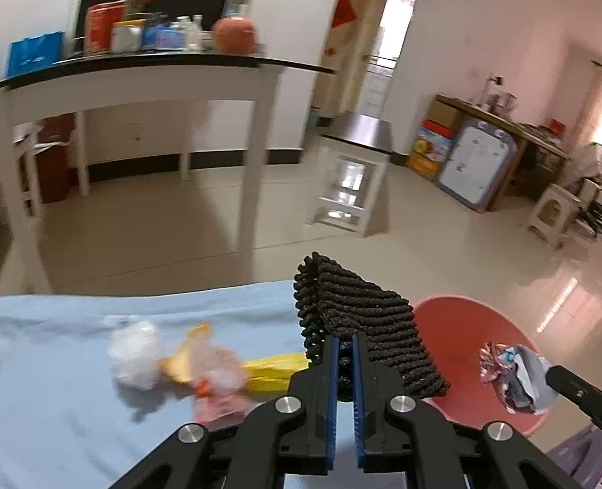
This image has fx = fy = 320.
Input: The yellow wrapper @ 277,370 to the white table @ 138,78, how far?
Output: About 57.8 centimetres
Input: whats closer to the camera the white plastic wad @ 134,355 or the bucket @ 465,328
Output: The white plastic wad
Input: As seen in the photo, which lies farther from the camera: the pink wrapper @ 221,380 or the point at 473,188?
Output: The point at 473,188
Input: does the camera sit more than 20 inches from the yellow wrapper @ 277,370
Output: No
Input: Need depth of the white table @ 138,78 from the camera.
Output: About 49.5 centimetres
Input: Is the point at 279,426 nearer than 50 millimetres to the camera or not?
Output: No
